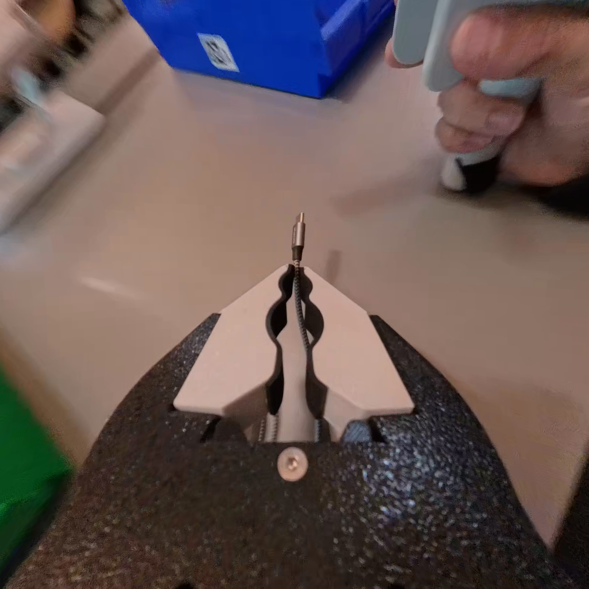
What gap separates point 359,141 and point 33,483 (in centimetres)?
34.8

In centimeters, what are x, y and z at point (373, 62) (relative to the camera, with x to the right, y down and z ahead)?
(8.2, -24.1, 25.7)

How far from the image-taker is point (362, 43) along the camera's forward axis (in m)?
0.25

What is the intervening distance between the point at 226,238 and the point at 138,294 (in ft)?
0.32

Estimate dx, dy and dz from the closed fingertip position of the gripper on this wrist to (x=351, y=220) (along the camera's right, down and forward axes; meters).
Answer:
(0.045, -0.045, 0.045)

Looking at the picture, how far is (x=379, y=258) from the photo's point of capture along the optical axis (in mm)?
181

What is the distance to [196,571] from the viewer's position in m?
0.04

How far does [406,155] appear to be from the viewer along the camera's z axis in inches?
8.13

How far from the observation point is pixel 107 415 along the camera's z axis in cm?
19.5

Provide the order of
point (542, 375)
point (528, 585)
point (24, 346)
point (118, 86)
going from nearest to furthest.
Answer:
point (528, 585) → point (542, 375) → point (24, 346) → point (118, 86)

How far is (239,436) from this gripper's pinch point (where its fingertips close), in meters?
0.11

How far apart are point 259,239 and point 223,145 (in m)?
0.14

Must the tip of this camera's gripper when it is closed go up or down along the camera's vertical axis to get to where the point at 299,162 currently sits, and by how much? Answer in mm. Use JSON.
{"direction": "up", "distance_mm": 110}

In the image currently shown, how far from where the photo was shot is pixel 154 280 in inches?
9.02

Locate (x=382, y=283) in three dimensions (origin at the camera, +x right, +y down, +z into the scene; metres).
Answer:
(0.062, -0.008, 0.174)

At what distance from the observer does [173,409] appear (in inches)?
2.52

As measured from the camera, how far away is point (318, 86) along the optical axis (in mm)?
242

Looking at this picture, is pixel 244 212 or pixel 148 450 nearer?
pixel 148 450

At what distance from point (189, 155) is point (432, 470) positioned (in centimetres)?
33.2

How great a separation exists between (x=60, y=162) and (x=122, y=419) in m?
0.44

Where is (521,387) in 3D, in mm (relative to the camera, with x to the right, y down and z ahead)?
(123, 51, 134)

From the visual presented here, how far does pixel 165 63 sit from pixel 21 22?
167 mm

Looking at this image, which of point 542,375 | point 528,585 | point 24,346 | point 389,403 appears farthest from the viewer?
point 24,346

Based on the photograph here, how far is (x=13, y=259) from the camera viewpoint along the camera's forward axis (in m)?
0.30

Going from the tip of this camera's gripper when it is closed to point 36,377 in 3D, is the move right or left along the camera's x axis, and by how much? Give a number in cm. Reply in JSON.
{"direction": "left", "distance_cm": 23.6}

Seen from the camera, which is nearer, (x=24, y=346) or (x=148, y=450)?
(x=148, y=450)
